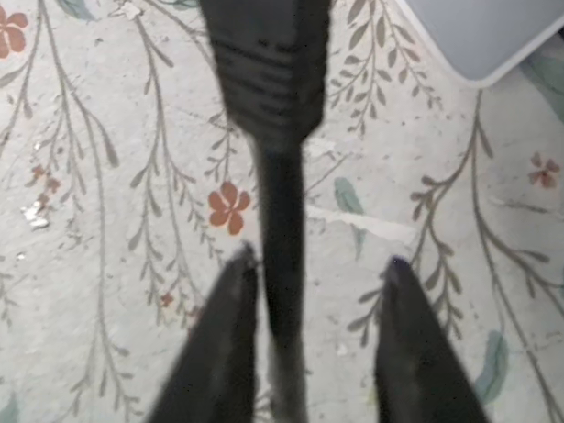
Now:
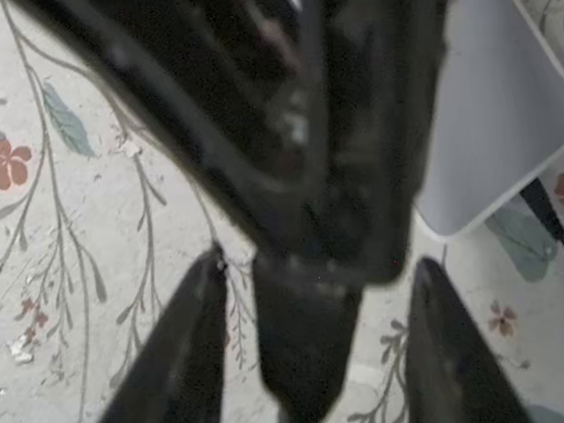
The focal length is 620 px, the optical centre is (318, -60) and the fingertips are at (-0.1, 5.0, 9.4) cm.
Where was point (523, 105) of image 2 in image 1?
out of view
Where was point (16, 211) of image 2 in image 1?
[17, 79]
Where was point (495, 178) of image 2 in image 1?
[530, 17]
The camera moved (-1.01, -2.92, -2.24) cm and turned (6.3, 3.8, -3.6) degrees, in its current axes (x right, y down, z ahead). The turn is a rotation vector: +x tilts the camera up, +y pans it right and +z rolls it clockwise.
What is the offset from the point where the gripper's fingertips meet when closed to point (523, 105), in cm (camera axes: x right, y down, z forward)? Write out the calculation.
Match in image 1: out of view, so can't triangulate
Depth ≈ 20.9 cm
Right of the camera ≈ 6.9 cm
Down from the camera ≈ 5.3 cm
Offset = (right, down, depth) - fingertips = (6.9, 5.3, 20.9) - (-0.1, 5.0, 9.4) = (7.0, 0.3, 11.5) cm
Between the fingers? no
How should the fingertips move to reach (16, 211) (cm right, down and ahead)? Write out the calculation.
Match in image 1: (17, 79)
Lens distortion: small, but non-square pixels can throw off triangulation
Depth ≈ 20.5 cm
Right of the camera ≈ -10.0 cm
Down from the camera ≈ 8.4 cm
Offset = (right, down, depth) - fingertips = (-10.0, 8.4, 20.5) - (-0.1, 5.0, 9.4) = (-9.9, 3.4, 11.1) cm
Between the fingers? no
